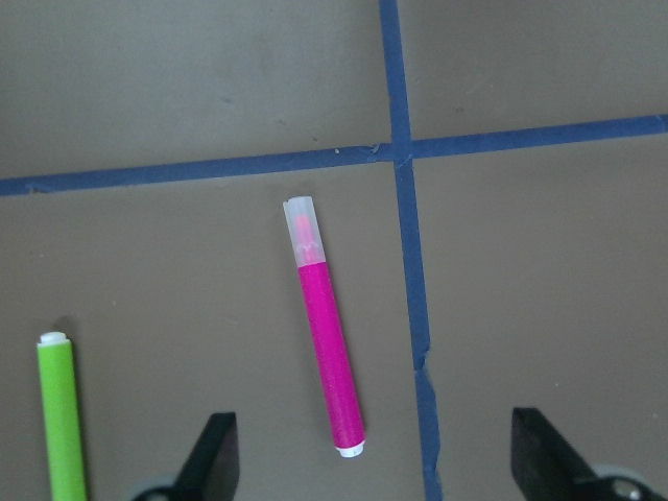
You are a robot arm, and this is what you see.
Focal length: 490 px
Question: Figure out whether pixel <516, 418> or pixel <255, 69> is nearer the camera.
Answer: pixel <516, 418>

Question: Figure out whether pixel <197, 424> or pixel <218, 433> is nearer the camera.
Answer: pixel <218, 433>

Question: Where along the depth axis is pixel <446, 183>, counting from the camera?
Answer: ~25.7 centimeters

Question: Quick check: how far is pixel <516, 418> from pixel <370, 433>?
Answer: ~12.2 centimeters

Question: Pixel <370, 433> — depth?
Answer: ~25.1 centimeters

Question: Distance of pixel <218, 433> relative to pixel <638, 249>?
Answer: ~22.7 centimeters

